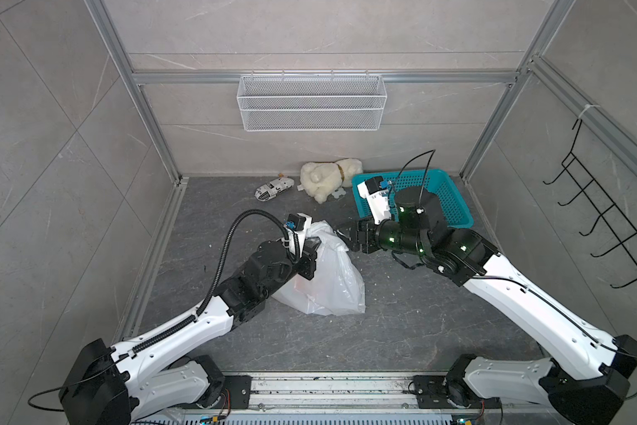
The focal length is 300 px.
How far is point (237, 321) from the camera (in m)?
0.553
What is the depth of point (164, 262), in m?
0.993
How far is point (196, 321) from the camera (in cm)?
50.1
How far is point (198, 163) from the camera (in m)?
1.241
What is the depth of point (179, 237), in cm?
105.9
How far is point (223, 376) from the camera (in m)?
0.676
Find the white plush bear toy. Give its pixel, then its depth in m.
(319, 180), 1.065 m
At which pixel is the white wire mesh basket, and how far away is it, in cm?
(324, 107), 95.7 cm
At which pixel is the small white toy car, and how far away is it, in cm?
(267, 191), 113.0 cm
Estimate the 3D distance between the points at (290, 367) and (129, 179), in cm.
74.5
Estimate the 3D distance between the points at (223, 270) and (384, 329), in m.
0.534
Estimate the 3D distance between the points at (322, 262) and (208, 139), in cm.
67.7
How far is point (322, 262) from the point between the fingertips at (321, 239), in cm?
6.5
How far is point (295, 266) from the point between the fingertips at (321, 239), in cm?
12.3
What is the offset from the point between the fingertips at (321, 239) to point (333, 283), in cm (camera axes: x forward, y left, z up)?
4.9, -3.5, -12.3
